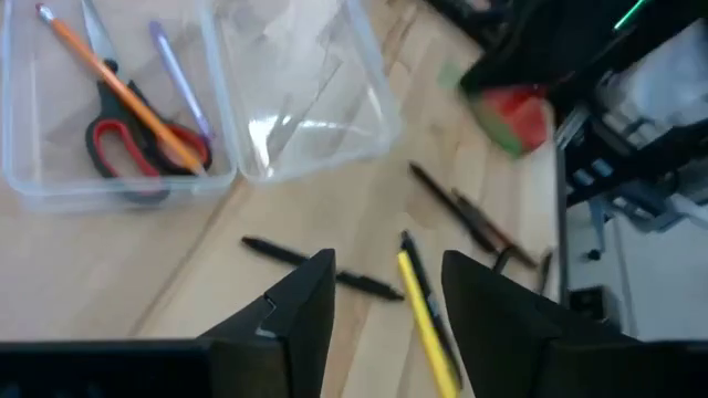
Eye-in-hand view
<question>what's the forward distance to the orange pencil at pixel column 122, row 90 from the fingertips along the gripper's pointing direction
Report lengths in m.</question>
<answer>about 0.173 m</answer>
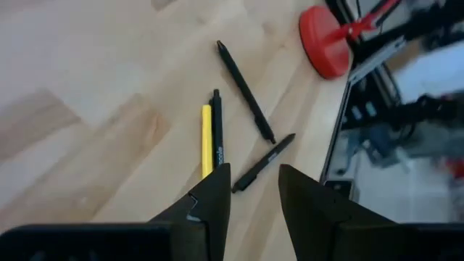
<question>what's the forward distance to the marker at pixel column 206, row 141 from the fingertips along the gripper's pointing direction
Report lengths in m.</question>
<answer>about 0.119 m</answer>
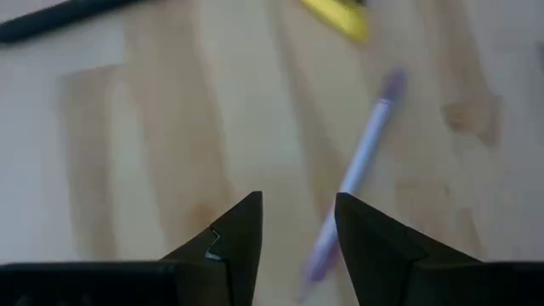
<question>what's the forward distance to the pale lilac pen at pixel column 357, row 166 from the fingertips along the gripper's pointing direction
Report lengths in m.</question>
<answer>about 0.049 m</answer>
